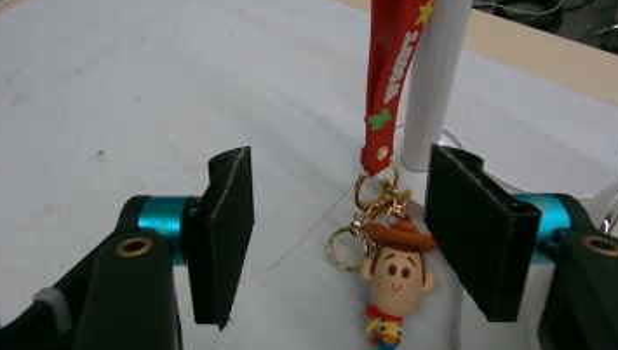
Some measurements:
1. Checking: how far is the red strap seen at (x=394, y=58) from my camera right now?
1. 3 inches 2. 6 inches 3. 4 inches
2.
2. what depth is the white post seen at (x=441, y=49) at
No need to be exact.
6 inches
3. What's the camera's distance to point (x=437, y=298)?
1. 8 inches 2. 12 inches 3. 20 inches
1.
